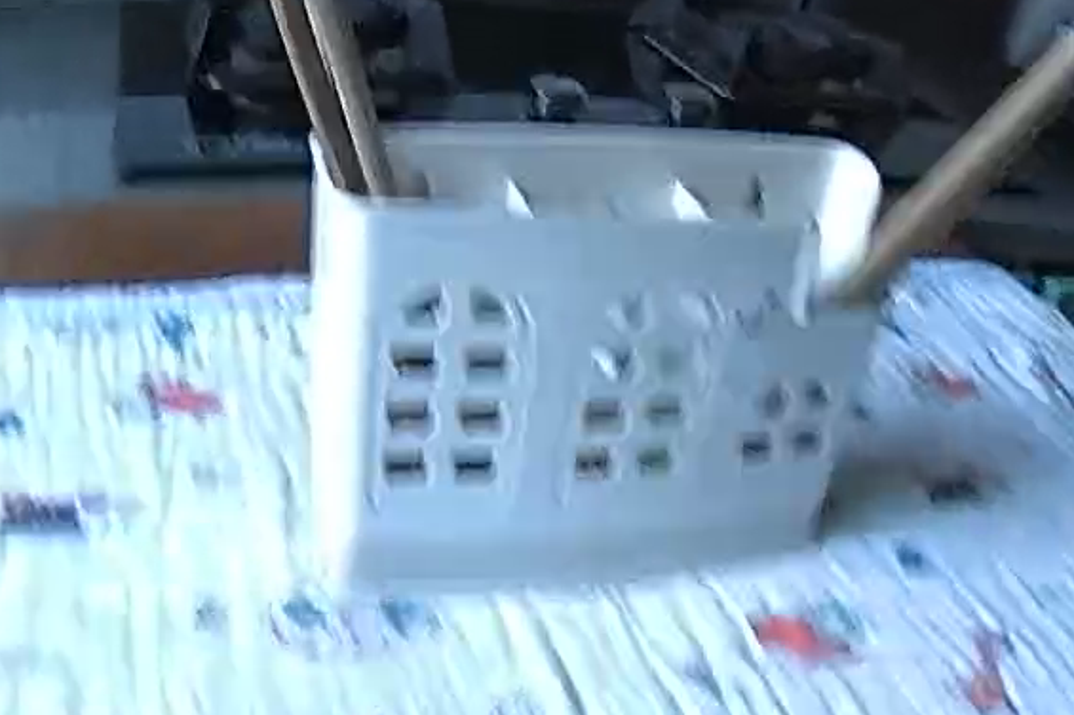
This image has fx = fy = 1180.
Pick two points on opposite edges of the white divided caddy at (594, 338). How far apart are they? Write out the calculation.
True size: about 15.4 cm
Edge pixels: (594, 130), (594, 579)
Size in the image = 579 - 130 = 449 px
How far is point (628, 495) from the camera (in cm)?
39.4
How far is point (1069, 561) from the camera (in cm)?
46.4
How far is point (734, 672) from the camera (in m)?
0.38
